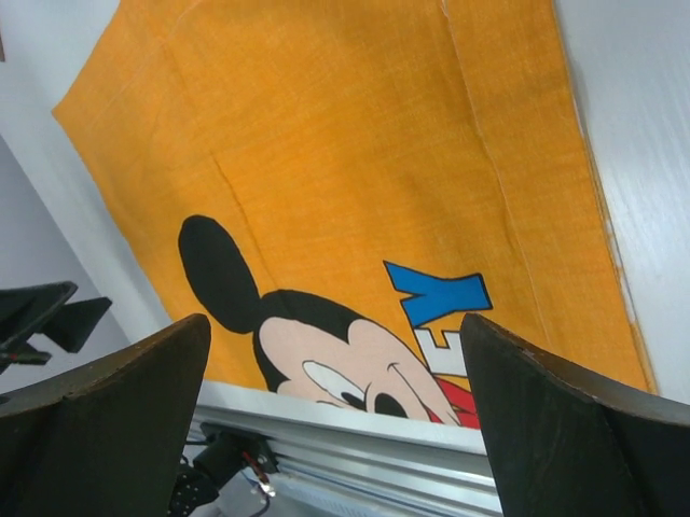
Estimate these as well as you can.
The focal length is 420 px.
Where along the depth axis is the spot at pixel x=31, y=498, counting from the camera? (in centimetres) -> I'd say 6.4 cm.
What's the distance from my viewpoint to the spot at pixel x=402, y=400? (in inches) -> It's about 14.6 in away.
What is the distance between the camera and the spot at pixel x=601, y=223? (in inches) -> Its depth is about 8.3 in.
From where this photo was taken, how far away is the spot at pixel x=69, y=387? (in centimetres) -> Estimated at 8.2 cm.
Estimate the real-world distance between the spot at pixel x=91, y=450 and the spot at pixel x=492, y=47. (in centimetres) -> Around 22.4 cm, point to point.
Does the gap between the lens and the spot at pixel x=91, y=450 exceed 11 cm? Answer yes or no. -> no
